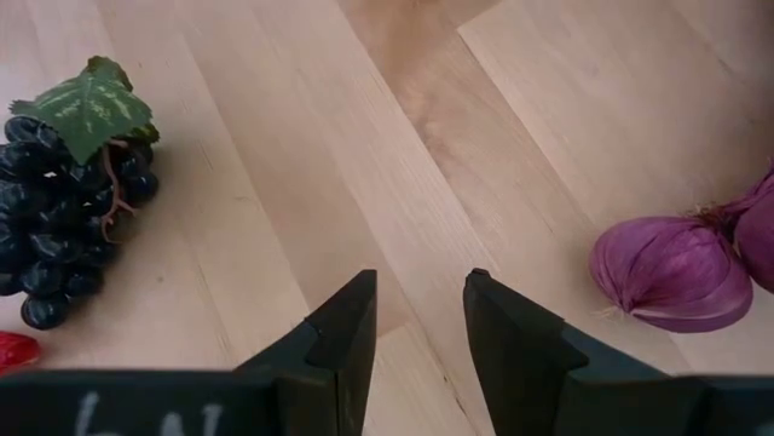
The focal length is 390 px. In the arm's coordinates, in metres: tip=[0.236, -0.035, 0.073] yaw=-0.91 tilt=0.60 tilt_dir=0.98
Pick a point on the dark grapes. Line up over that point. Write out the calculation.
Dark grapes: pixel (67, 199)
Spot straight below the gripper: (444, 290)
Gap right in the picture ≈ -0.178 m
Gap up in the picture ≈ 0.042 m
Picture right, in the arm's axes = (cos(yaw), sin(yaw)) = (cos(-0.91), sin(-0.91)) = (0.614, -0.790)
Picture up, in the arm's axes = (-sin(yaw), cos(yaw)) = (0.790, 0.614)
Move = gap right × picture right + gap up × picture up = -0.178 × (0.614, -0.790) + 0.042 × (0.790, 0.614) = (-0.076, 0.166) m
New position = tip + move = (0.236, -0.035) + (-0.076, 0.166) = (0.160, 0.131) m
Distance to move = √((-0.076)² + 0.166²) = 0.183 m
Already lined up (within 0.02 m)? 0.183 ≥ 0.02, so no
